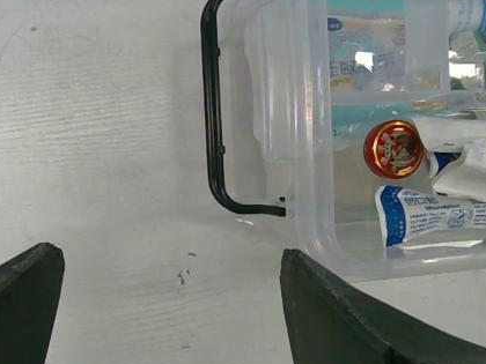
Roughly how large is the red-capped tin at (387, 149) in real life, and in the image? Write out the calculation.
Real size ≈ 2.6 cm
Opposite edges: (363, 149), (424, 149)
Apparent size = 424 - 363 = 61 px
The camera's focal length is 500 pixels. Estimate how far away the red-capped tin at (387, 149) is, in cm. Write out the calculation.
Depth = focal length * real size / apparent size = 500 * 2.6 / 61 = 21.3 cm
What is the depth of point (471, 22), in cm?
27.4
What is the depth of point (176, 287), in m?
0.315
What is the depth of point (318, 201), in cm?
19.5
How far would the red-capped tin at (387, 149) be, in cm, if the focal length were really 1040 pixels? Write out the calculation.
Depth = focal length * real size / apparent size = 1040 * 2.6 / 61 = 44.3 cm
